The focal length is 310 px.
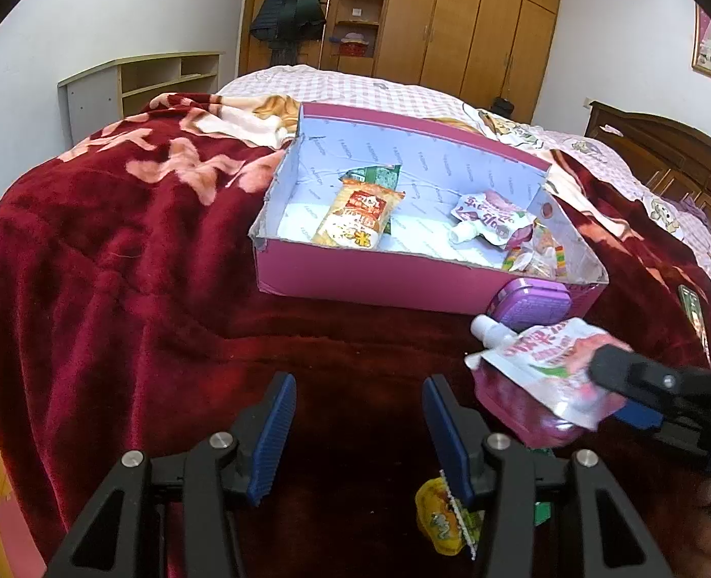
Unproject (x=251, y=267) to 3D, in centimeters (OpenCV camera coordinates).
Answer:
(-7.5, -1.5, 21.5)

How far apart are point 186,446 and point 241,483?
0.248ft

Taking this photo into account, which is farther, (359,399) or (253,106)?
(253,106)

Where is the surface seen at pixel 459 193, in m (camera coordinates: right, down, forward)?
(0.116, -0.108, 0.327)

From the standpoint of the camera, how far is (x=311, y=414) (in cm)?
13.2

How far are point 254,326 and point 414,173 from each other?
233 mm

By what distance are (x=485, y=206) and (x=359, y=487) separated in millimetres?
275

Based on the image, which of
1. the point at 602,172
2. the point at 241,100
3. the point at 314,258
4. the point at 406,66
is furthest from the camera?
the point at 406,66

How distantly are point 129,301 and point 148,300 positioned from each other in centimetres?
3.6

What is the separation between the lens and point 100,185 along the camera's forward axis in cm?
21.1

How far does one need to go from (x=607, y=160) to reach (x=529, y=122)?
1.881 meters

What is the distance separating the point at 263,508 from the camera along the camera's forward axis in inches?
4.12

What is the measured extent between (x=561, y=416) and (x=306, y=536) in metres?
0.117

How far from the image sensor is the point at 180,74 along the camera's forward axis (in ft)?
3.927

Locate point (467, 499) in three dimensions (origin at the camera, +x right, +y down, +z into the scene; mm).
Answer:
(27, 51, 60)

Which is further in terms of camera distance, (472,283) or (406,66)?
(406,66)

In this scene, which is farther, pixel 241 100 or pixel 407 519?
pixel 241 100

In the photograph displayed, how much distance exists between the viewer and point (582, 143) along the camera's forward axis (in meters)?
1.153

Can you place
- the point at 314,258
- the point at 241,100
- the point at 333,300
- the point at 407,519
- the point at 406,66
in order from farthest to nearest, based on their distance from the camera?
the point at 406,66 → the point at 241,100 → the point at 333,300 → the point at 314,258 → the point at 407,519

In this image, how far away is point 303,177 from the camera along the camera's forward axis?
1.025 ft

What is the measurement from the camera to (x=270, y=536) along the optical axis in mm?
98

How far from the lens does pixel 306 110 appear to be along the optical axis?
0.258m

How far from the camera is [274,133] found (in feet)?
1.523
